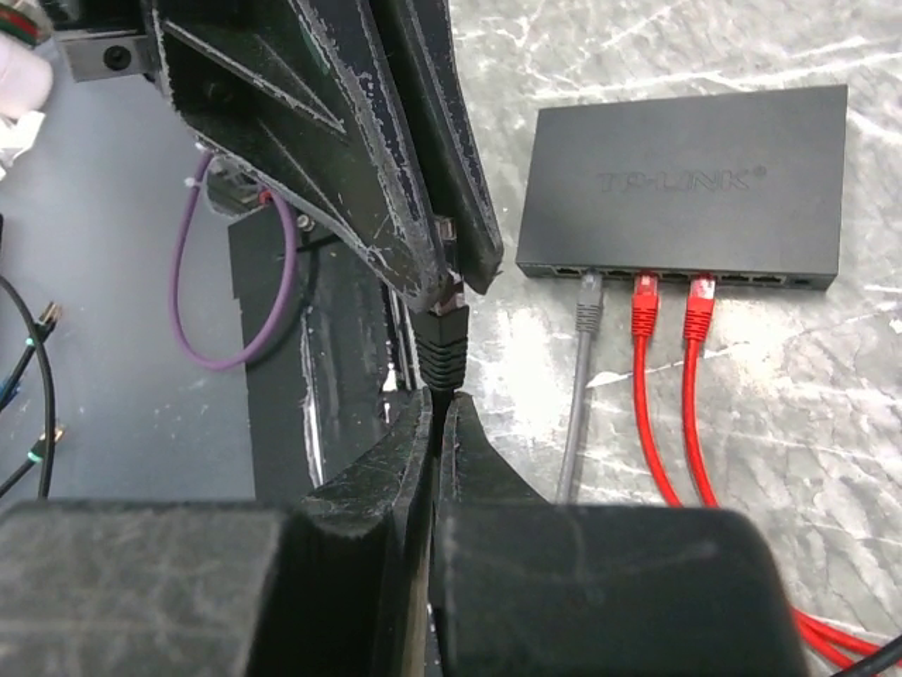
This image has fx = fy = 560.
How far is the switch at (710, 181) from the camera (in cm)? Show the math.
True size ≈ 15.8 cm
Opposite edges: (528, 173), (842, 188)
Size in pixels = √((842 − 528)² + (188 − 173)²) = 314 px
Depth = focal length × true size / size in pixels = 560 × 15.8 / 314 = 28.2 cm
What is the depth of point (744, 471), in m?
0.272
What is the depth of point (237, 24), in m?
0.118
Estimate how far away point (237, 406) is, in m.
0.401
